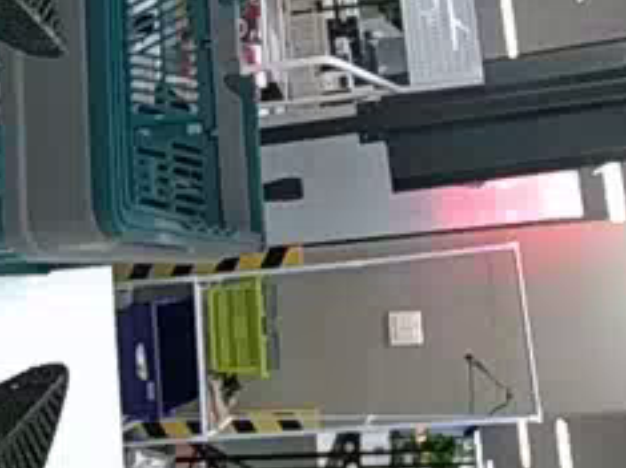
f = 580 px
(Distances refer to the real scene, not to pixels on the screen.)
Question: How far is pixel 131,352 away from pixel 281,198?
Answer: 0.67 m

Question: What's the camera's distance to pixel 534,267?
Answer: 2.19 m

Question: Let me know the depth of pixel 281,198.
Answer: 1.85 m

